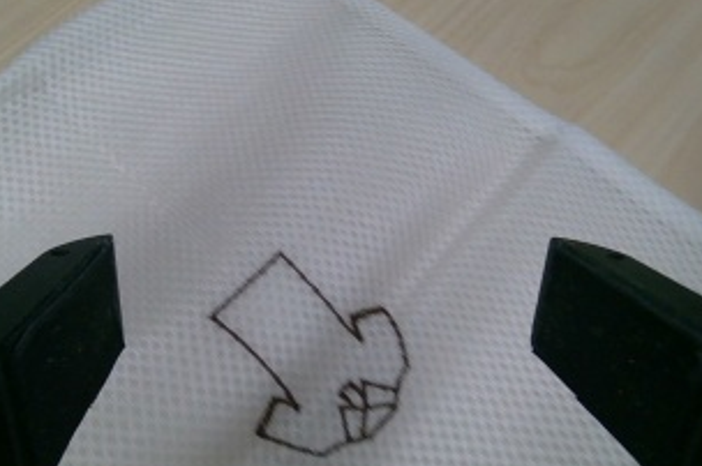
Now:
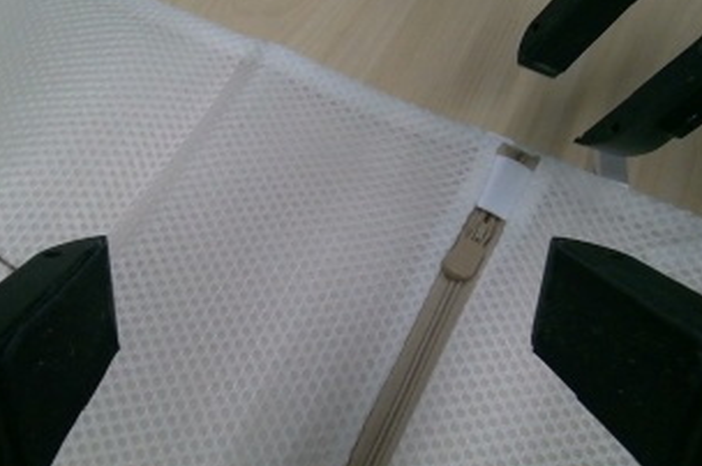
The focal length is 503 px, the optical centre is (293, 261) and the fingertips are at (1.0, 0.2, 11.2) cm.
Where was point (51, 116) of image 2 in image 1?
[353, 154]
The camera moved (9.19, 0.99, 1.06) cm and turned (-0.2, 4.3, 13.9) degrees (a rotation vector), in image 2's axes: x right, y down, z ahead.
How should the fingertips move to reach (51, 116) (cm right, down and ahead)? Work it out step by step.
Same point in image 1: (353, 154)
Lens distortion: small
With the camera's turn undone = (353, 154) rotated by (0.2, -4.3, -13.9) degrees = (288, 146)
Shift in x = 288 - 51 = 237 px
Pixels from centre = 288 - 293 = -5 px
Depth = (focal length × move right - pixels from centre × move ahead) / shift = (503 × 9.19 - (-5) × 1.06) / 237 = (4622.57 - (-5.3)) / 237 = 4627.87 / 237 = 19.5 cm
Right of the camera = (x - centre x) × depth / focal length = (51 - 293) × 19.5 / 503 = -9.4 cm
Down from the camera = (y - centre y) × depth / focal length = (116 - 261) × 19.5 / 503 = -5.6 cm
Offset = (right, down, depth) - fingertips = (-9.4, -5.6, 19.5) - (1.0, 0.2, 11.2) = (-10.4, -5.8, 8.3) cm
Would the fingertips close on that exact spot? no
